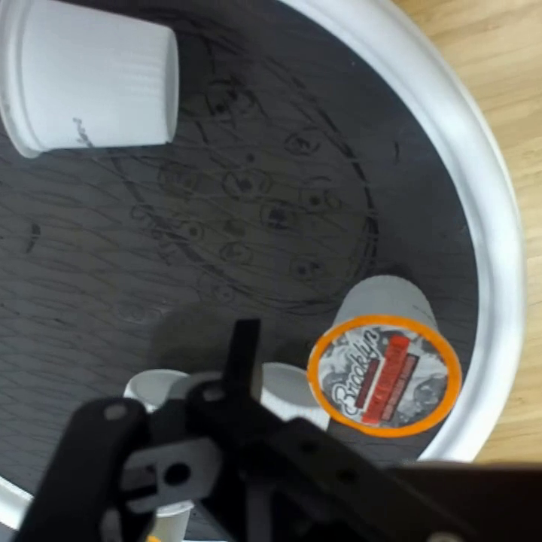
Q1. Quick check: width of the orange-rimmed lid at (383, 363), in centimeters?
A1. 5.1 centimeters

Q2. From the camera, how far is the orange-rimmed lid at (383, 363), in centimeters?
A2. 18.3 centimeters

